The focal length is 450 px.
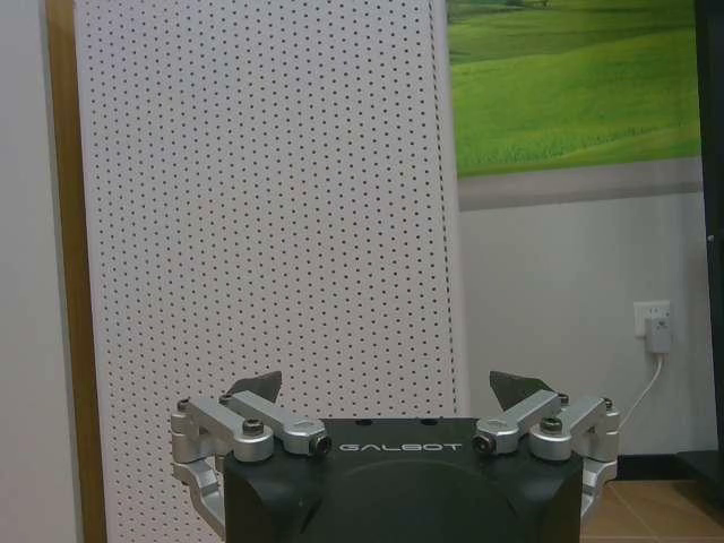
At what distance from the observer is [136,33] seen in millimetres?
632

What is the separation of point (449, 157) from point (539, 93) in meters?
0.637

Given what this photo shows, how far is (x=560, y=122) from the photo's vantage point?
1.079 metres

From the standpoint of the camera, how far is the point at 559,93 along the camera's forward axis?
3.536 feet

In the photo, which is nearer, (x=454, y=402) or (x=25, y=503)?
(x=454, y=402)

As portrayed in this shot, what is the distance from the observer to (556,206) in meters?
1.085

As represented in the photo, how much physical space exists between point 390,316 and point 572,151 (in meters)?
0.759

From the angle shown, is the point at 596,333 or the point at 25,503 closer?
the point at 25,503

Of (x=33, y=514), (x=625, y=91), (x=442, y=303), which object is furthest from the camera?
(x=625, y=91)

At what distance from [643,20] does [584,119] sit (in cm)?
26.5

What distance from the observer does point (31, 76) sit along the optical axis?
27.16 inches

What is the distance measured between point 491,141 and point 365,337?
2.345ft

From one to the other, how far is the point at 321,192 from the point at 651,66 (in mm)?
949

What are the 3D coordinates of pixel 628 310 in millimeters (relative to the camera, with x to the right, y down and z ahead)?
(644, 77, 1072)

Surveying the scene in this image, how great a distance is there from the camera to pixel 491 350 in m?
1.110

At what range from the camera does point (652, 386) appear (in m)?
1.069

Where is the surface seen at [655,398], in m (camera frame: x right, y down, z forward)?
(0.709, 0.291, 1.068)

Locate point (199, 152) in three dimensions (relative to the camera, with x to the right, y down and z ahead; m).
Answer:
(-0.230, -0.179, 0.628)

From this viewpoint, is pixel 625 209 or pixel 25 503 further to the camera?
pixel 625 209

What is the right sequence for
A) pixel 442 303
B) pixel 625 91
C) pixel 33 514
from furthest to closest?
pixel 625 91
pixel 33 514
pixel 442 303

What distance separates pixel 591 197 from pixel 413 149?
680 mm

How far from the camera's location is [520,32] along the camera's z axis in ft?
3.556

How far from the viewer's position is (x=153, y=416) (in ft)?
2.101
